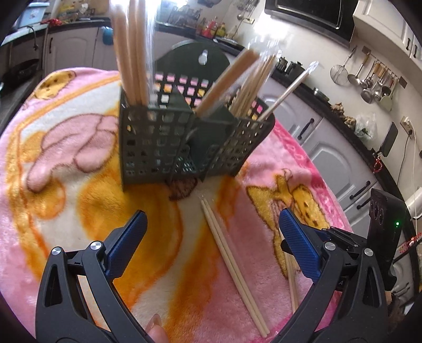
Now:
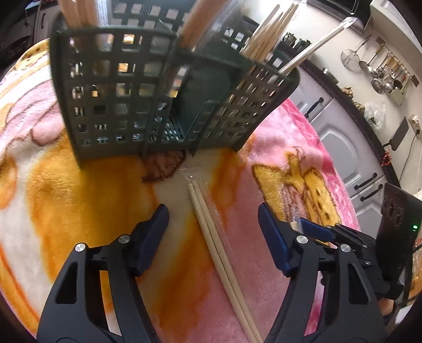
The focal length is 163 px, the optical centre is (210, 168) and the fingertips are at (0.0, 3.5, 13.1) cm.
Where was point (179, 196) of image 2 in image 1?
[195, 209]
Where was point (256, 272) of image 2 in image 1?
[252, 262]
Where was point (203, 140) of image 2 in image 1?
[209, 170]
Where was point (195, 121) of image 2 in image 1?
[204, 158]
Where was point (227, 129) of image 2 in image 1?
[226, 162]
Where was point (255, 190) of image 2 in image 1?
[249, 204]
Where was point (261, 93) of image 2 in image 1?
[247, 135]
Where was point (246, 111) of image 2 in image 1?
[238, 148]
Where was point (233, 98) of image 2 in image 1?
[228, 142]
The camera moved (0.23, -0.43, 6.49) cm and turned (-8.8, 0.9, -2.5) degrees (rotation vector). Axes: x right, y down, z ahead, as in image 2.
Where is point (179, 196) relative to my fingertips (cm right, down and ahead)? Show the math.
Same point in image 1: (195, 209)
Lens distortion: too large to triangulate
Depth ≈ 13.0 cm
Right of the camera = (x - centre x) * depth / focal length = (179 - 210) * 13.0 / 163 = -2.5 cm
Down from the camera = (y - centre y) * depth / focal length = (196 - 168) * 13.0 / 163 = 2.2 cm
Offset = (right, down, depth) - fingertips = (-2.5, 2.2, 13.0) - (0.0, 3.5, 13.1) = (-2.5, -1.3, -0.1) cm
Would the fingertips close on that exact spot? maybe
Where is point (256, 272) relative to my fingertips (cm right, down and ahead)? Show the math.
Same point in image 1: (252, 262)
Lens distortion: large, but it has little effect on this depth
With the camera's turn undone = (252, 262) rotated by (8.8, -0.9, 2.5) degrees = (243, 232)
Parallax in y = 232 - 272 = -40 px
Pixels from centre = 232 - 168 = 64 px
Depth = (focal length * move down - pixels from centre * move ahead) / parallax = (163 * (-0.43) - 64 * 6.49) / (-40) = (-70.09 - 415.36) / (-40) = -485.45 / (-40) = 12.1 cm
Right of the camera ≈ 4.2 cm
Down from the camera ≈ 9.4 cm
Offset = (right, down, depth) - fingertips = (4.2, 9.4, 12.1) - (0.0, 3.5, 13.1) = (4.2, 5.9, -1.0) cm
Would the fingertips close on that exact spot? no
